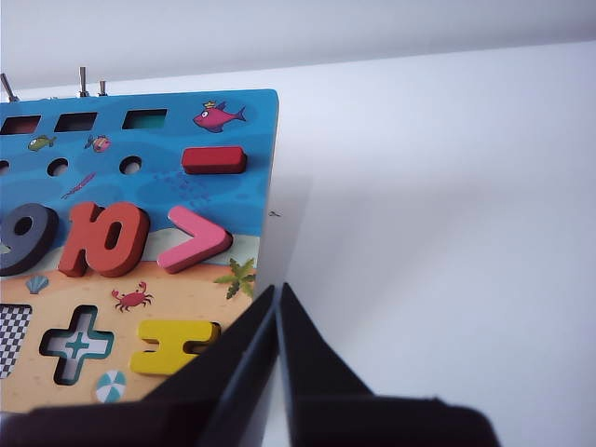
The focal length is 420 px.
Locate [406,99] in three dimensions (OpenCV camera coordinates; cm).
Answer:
(9.4, -11.4, 38.9)

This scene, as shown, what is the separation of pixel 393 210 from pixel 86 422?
0.803 ft

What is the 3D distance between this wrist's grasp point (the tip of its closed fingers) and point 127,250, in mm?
101

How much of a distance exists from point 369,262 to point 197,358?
173mm

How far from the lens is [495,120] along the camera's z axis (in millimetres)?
340

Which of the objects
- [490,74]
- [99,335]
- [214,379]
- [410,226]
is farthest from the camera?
[490,74]

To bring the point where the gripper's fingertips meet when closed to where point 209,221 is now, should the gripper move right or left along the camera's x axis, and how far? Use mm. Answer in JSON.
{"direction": "left", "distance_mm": 39}

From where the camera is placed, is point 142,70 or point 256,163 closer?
point 256,163

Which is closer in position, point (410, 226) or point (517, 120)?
point (410, 226)

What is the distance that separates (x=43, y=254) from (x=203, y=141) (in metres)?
0.10

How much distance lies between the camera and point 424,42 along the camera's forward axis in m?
0.50

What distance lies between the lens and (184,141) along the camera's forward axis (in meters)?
0.24

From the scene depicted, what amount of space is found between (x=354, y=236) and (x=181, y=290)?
0.12 meters

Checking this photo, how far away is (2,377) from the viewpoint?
0.19 meters

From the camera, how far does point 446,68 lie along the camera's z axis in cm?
42.0

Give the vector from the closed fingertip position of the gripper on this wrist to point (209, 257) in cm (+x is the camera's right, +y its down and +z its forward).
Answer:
(-3.7, -0.8, 6.6)

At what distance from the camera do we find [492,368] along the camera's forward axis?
19.7 cm

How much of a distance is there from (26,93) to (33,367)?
1.706 feet

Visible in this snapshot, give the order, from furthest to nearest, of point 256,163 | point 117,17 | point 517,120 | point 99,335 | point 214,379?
point 117,17, point 517,120, point 256,163, point 99,335, point 214,379

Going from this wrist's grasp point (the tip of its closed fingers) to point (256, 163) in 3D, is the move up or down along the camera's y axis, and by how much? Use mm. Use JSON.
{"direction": "up", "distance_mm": 56}

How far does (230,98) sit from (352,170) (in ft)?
0.37

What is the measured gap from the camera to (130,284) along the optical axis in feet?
0.67

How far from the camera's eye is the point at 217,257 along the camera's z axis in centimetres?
20.3

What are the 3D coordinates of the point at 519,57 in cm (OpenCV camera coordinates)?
(20.9, -16.1, 41.4)

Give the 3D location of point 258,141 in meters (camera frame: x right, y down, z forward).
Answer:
(-0.025, -0.045, 0.234)

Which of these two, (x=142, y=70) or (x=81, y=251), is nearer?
(x=81, y=251)

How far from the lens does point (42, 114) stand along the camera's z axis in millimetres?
268
